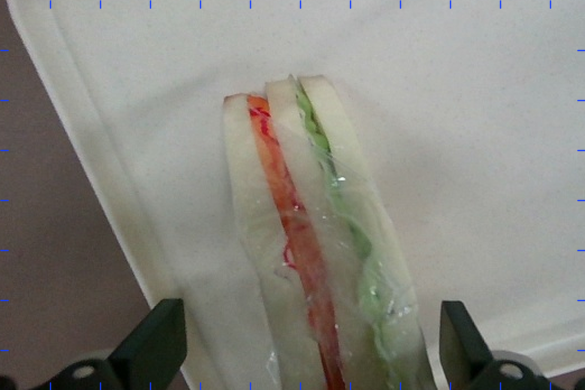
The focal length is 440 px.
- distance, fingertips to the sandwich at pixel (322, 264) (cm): 3
